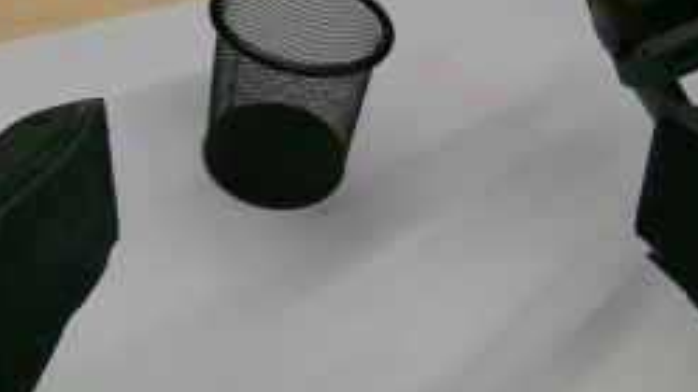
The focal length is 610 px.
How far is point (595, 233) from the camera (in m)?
0.367
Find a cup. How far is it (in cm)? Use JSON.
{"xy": [304, 32], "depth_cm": 33.8}
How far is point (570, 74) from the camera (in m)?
0.499
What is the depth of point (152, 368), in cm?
25.4
